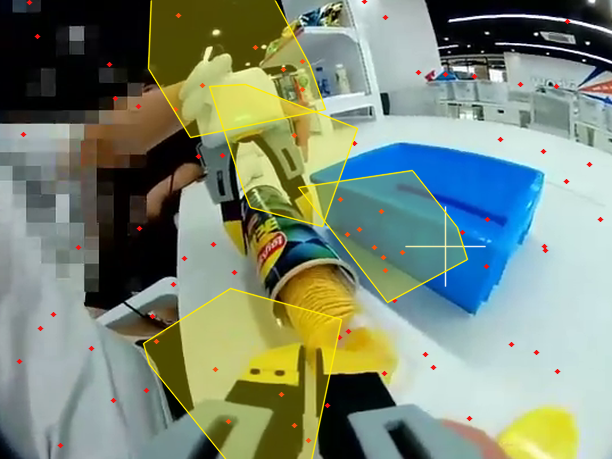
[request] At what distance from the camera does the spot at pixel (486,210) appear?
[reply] 23.7 centimeters
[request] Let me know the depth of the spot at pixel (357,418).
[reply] 4.9 centimeters
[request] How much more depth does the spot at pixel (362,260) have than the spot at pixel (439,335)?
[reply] 9.9 centimeters
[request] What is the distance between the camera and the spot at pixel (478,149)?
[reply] 45.6 centimeters
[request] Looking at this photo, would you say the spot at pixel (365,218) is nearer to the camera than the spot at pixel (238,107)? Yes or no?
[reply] no
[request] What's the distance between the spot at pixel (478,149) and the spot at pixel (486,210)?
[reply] 34.4 centimeters
